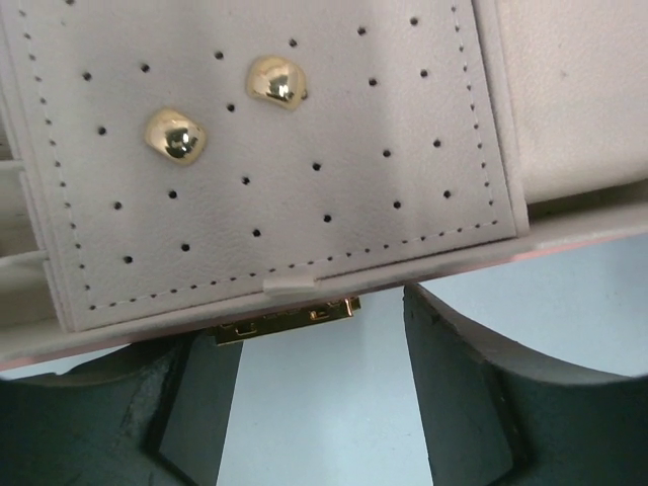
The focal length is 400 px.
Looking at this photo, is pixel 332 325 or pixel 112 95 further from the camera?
pixel 332 325

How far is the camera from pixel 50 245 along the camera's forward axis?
85 millimetres

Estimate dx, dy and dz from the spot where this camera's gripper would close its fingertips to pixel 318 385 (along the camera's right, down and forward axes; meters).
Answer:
(-0.002, 0.044, 0.025)

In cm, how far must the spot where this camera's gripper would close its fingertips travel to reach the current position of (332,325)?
2.8

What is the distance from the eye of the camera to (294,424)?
176 millimetres

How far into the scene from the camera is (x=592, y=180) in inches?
3.97

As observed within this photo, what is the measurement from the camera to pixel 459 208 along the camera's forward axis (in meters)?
0.09

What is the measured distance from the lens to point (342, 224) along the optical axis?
0.09 metres

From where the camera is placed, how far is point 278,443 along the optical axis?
17.6cm

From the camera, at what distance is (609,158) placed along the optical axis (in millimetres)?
97

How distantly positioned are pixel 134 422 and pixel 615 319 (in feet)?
0.66

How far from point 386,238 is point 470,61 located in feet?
0.15

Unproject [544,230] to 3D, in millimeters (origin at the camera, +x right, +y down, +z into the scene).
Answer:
(53, -4, 96)

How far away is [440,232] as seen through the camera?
3.62 inches

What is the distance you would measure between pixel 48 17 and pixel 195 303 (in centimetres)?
6.8

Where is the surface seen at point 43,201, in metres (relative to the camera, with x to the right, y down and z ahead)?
(-0.062, -0.010, 0.085)

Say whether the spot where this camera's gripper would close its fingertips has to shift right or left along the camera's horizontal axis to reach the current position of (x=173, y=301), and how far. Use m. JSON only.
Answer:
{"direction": "left", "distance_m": 0.032}

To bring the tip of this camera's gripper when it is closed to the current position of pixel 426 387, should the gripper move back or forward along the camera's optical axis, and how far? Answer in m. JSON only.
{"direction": "back", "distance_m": 0.031}

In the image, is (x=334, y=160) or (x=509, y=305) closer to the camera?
(x=334, y=160)

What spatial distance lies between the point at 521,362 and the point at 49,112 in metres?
0.11

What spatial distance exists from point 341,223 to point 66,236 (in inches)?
2.36

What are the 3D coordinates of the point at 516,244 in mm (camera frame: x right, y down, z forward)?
(43, 0, 90)

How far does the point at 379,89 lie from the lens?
90 mm

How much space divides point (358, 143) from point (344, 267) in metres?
0.03

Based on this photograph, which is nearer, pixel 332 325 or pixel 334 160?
pixel 334 160
